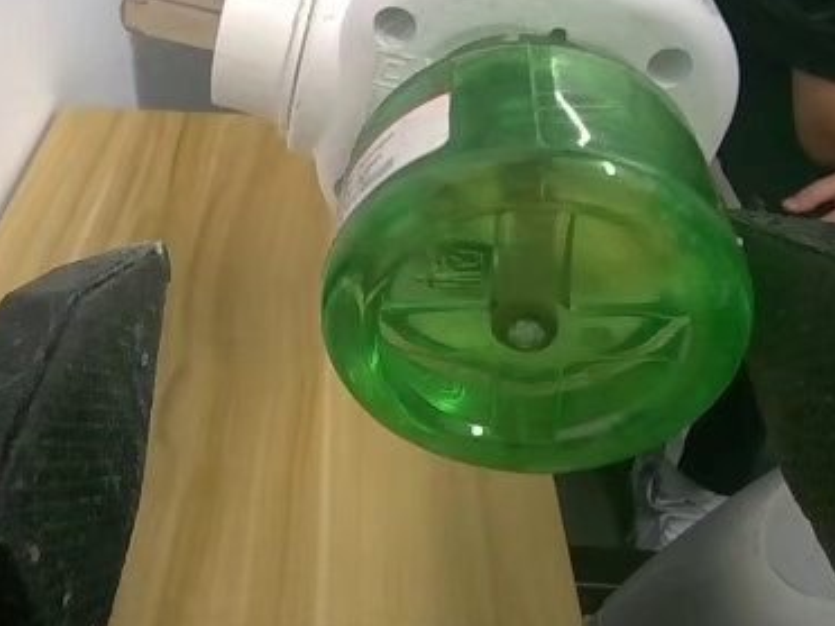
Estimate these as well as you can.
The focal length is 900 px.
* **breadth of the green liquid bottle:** 0.041 m
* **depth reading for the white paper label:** 0.097 m
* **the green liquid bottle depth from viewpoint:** 0.092 m
